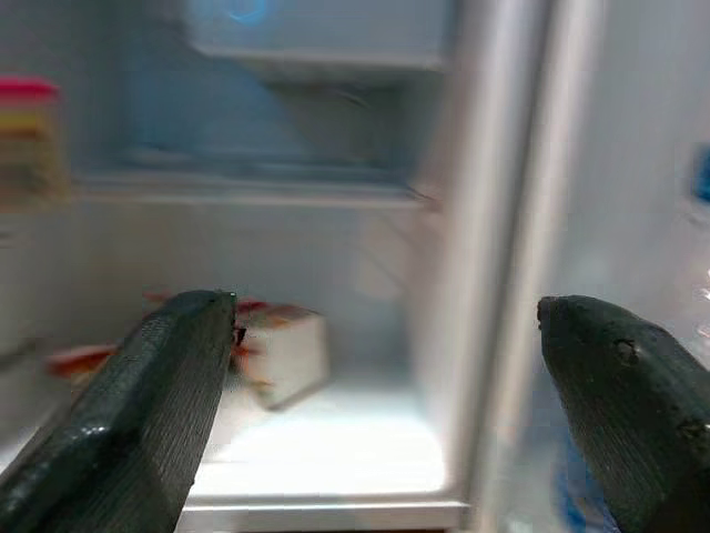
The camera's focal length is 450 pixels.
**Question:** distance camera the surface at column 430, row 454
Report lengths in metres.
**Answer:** 0.344

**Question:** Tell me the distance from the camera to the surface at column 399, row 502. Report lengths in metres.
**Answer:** 0.311

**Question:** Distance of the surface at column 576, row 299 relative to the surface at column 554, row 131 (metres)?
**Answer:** 0.155

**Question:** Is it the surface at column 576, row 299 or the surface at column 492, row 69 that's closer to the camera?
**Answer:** surface at column 576, row 299

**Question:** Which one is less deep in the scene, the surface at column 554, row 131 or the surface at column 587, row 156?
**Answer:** surface at column 587, row 156

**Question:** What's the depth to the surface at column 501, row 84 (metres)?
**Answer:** 0.251

